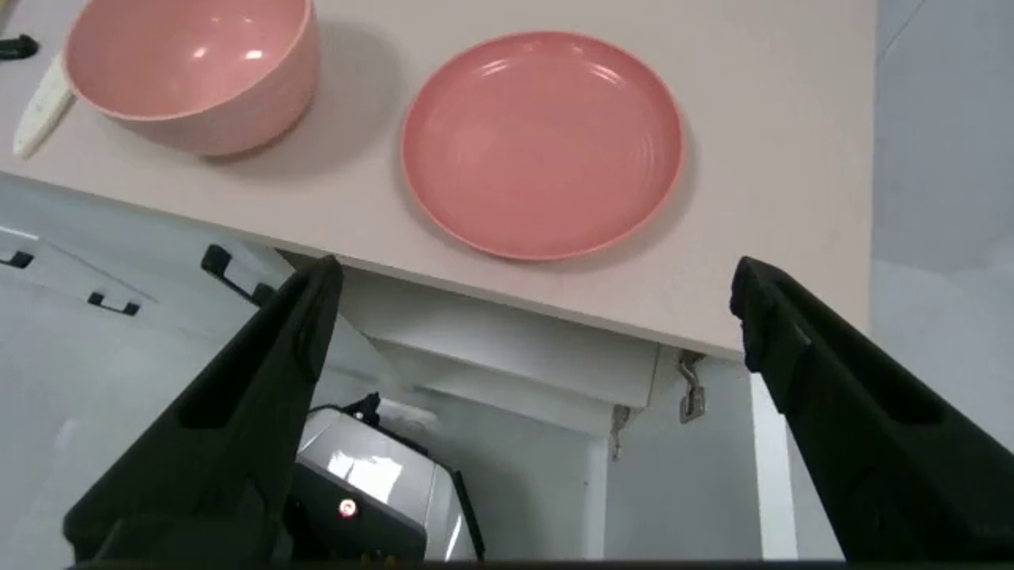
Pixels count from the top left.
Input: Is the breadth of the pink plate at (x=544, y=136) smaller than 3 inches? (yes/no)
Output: No.
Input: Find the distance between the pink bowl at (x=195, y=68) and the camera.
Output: 14.3 inches.
